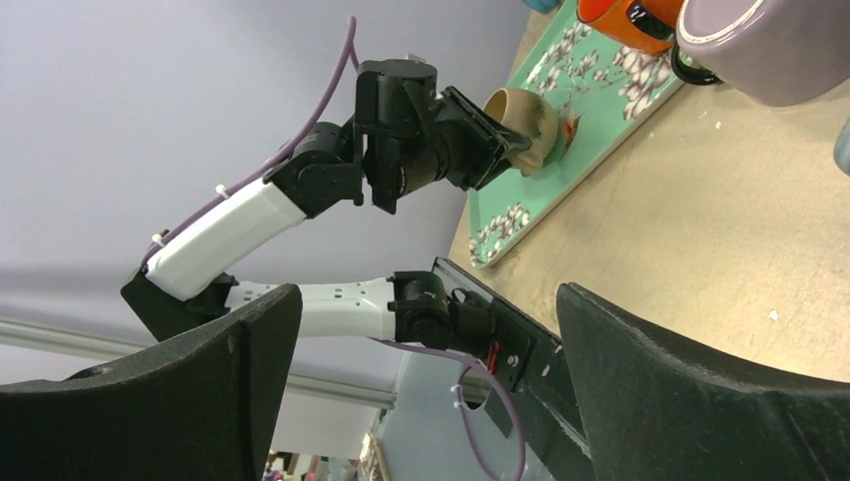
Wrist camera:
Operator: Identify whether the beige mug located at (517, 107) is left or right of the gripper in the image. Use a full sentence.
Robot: To line up with the beige mug located at (517, 107), the gripper must shift right.
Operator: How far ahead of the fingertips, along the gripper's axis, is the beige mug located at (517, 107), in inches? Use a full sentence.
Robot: Only counting the approach direction, the beige mug located at (517, 107) is forward of the fingertip plane by 15.2 in.
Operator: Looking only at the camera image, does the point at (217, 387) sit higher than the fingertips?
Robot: No.
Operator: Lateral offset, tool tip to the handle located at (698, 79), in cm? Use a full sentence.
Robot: The lateral move that lines the hand up with the handle located at (698, 79) is 22.3 cm right.
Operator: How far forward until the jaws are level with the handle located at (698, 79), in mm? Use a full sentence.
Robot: Counting only the direction the gripper points, the handle located at (698, 79) is ahead of the jaw tips by 253 mm.
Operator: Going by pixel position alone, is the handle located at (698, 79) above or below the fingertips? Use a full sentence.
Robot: In the picture, the handle located at (698, 79) is above the fingertips.
